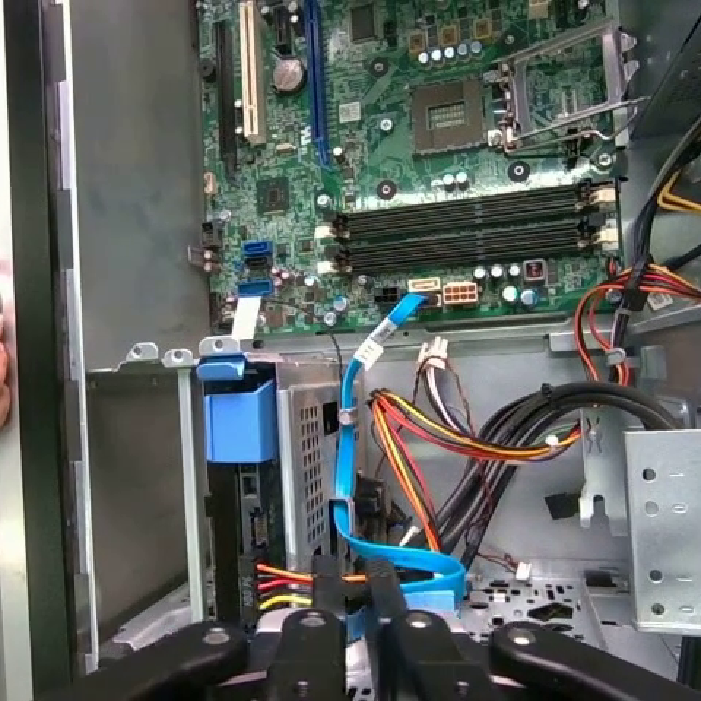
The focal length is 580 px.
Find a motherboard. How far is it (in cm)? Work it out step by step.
Location: (374, 167)
Opposite edges: (205, 167), (614, 167)
Span in the image = 614 - 205 = 409 px
Actual span: about 24.8 cm
Distance from the camera = focal length * actual span / span in the image = 580 * 24.8 / 409 = 35.2 cm
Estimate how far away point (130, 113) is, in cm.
31.8
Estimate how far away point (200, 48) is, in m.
0.39
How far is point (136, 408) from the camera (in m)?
0.30
